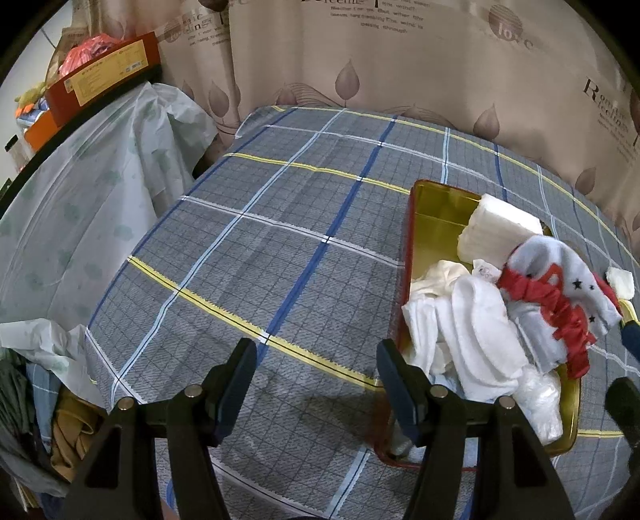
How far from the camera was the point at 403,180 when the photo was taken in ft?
0.93

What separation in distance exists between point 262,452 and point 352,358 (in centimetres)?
9.7

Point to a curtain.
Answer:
(400, 60)

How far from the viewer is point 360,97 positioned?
39.9 cm

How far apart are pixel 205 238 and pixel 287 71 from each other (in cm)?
42.2

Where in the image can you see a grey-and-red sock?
(560,280)

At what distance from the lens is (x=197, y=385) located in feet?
0.25

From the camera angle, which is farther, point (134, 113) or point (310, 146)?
point (134, 113)

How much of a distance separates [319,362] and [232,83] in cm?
52.1

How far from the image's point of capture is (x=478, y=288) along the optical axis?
12.8cm

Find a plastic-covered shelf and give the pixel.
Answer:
(80, 192)

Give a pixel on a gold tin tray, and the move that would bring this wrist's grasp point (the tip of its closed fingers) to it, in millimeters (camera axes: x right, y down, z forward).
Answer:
(432, 224), offset (125, -89, 107)

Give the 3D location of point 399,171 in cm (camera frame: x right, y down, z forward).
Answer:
(11.2, -13.9, 29.3)

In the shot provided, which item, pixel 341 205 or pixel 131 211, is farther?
pixel 131 211

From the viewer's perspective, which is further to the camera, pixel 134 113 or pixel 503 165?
pixel 134 113

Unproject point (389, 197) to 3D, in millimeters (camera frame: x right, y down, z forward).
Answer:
(86, -91, 266)

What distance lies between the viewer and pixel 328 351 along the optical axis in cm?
17.8

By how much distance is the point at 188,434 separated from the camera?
0.172 feet

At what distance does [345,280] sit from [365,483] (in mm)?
166

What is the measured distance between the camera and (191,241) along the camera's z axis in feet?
0.80

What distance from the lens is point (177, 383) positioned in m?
0.16
